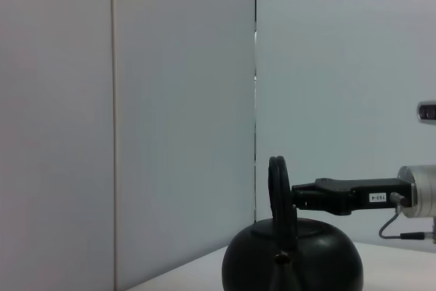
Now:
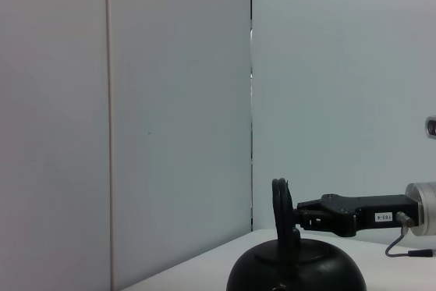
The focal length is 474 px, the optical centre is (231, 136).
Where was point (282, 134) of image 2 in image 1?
[285, 136]
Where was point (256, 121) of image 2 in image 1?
[260, 122]
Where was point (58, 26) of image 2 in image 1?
[63, 27]
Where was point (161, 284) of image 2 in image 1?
[164, 285]
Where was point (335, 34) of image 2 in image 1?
[339, 36]
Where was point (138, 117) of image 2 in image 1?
[142, 118]
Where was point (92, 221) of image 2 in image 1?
[95, 221]
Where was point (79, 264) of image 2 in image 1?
[82, 265]
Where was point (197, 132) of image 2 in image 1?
[200, 133]
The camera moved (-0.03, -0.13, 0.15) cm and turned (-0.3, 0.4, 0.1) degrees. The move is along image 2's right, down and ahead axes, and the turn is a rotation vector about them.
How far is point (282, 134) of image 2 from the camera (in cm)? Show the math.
Match in image 1: (285, 136)
Lens distortion: small
With the camera's turn undone = (285, 136) rotated by (0.3, -0.4, -0.1) degrees = (282, 133)
Parallax in y = 133 − 134 = -1 px, too small to triangulate
Depth by eye ≈ 94.6 cm
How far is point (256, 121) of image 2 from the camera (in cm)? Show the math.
Match in image 1: (260, 122)
Lens distortion: small
With the camera's turn undone = (260, 122) rotated by (0.3, -0.4, -0.1) degrees = (257, 119)
Parallax in y = 119 − 121 = -2 px, too small to triangulate
Depth by eye ≈ 97.1 cm
